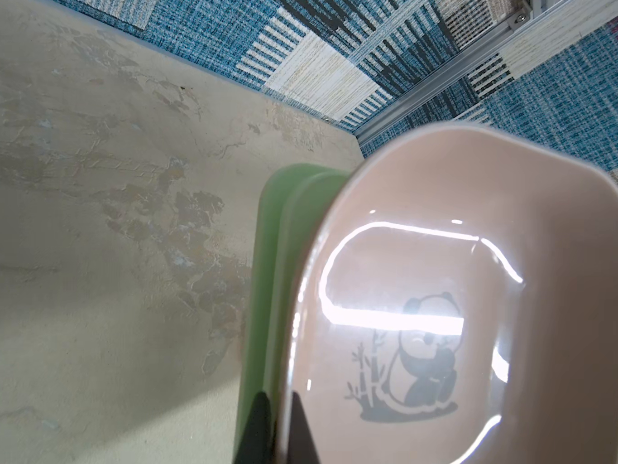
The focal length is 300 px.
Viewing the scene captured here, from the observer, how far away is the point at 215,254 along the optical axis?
11.80 inches

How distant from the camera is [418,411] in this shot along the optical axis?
0.146 m

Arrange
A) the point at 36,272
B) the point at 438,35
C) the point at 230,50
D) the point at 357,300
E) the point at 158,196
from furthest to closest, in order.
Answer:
the point at 438,35 → the point at 230,50 → the point at 158,196 → the point at 36,272 → the point at 357,300

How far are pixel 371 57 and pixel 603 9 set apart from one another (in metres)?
0.371

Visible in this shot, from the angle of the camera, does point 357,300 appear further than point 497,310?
No

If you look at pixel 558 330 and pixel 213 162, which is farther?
pixel 213 162

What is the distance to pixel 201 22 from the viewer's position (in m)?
0.381

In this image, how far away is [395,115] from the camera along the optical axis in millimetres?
753

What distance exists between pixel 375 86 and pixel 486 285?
59.1 cm

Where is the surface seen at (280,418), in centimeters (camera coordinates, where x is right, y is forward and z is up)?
(-0.7, 7.2, -4.2)

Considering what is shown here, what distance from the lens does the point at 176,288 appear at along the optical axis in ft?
0.837

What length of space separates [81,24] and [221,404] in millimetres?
362

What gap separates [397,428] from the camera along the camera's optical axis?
5.58 inches

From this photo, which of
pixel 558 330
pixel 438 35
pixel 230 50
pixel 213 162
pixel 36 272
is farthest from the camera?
pixel 438 35

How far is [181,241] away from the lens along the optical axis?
27.7cm

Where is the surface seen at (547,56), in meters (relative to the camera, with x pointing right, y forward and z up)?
(0.427, 0.599, 0.296)

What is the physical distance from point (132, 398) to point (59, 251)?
4.32 inches

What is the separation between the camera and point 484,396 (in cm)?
15.8

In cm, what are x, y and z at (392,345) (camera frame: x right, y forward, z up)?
(3.6, 13.7, -4.6)

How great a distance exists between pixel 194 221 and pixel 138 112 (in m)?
0.118

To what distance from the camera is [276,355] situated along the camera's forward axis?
3.26 inches

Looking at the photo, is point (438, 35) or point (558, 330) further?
point (438, 35)

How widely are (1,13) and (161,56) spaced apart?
14.6cm
